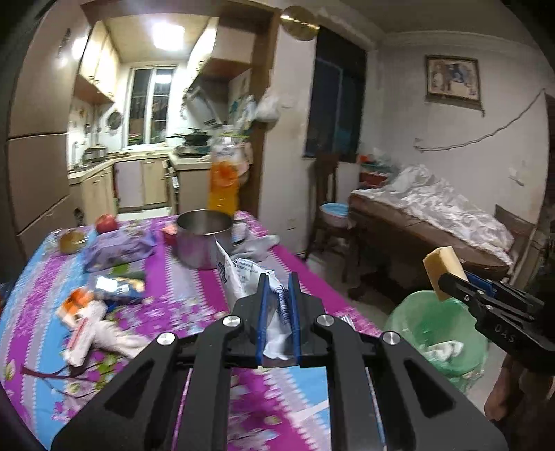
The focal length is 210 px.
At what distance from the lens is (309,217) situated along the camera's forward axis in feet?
6.179

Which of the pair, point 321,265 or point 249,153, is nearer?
point 249,153

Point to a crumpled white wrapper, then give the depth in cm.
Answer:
[243, 278], 13.8 cm

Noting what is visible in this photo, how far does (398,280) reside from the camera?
125.2 centimetres

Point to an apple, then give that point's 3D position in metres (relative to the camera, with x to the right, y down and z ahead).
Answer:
(106, 224), at (-0.461, -0.012, 0.427)

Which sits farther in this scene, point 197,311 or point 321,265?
point 321,265

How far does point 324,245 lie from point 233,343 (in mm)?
1975

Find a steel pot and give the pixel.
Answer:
(203,239)

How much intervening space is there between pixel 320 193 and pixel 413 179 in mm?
845

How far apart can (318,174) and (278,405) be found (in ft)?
5.278

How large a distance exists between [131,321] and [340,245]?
197.2cm

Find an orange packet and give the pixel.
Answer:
[75,307]

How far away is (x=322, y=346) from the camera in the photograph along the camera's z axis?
67mm

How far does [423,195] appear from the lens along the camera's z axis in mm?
1142

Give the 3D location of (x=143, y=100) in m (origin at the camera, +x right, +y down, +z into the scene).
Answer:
(-2.144, -2.017, 2.366)

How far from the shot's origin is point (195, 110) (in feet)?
7.602

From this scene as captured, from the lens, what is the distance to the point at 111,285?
0.284 m

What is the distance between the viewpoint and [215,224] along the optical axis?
0.503m

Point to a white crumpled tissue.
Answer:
(111,338)

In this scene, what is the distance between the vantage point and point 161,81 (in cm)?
237.4

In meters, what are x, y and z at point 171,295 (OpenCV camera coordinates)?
(-0.195, 0.121, 0.335)

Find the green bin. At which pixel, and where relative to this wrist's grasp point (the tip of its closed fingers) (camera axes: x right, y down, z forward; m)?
(434,333), offset (0.410, 0.243, 0.271)

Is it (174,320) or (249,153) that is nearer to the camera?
(174,320)
